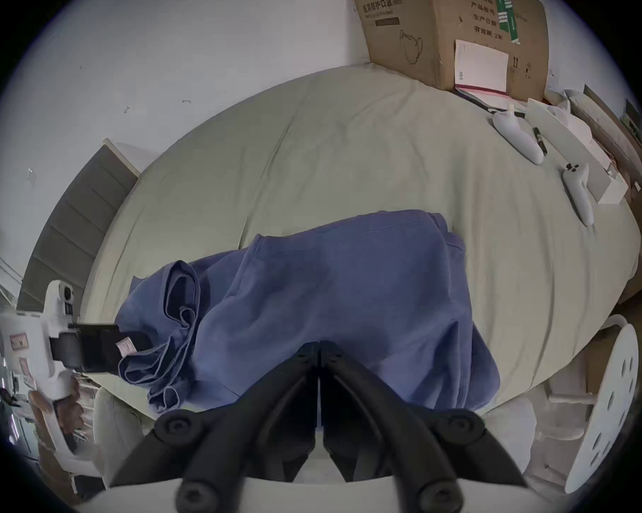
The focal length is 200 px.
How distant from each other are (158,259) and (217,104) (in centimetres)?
94.0

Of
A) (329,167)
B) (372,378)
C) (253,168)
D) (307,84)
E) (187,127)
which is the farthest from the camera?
(187,127)

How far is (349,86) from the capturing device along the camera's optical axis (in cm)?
43.6

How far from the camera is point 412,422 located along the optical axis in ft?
0.14

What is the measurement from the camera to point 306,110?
39.2cm

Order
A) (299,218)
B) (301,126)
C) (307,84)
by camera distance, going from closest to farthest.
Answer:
(299,218) → (301,126) → (307,84)

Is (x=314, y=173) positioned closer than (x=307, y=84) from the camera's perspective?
Yes

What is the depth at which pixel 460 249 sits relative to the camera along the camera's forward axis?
0.15 meters

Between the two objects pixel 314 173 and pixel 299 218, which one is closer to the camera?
pixel 299 218

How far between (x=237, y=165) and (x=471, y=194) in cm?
37.8

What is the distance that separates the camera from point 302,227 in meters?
0.21

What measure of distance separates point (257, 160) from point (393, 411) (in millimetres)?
375

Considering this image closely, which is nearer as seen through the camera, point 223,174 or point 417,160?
point 417,160

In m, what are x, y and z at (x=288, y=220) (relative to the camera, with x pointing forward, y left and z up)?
(0.226, 0.037, 0.042)

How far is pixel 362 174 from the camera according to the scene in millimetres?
232

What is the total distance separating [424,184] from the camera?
0.663ft

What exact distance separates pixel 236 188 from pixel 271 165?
0.07m

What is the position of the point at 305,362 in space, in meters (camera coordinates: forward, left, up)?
(0.082, 0.007, -0.048)

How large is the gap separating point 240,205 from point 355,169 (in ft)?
0.55

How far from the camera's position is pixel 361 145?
0.865 feet

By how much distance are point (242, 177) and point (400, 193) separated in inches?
9.91

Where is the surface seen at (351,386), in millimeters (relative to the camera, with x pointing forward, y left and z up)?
(65, -12, -49)

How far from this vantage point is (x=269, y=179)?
0.28 meters
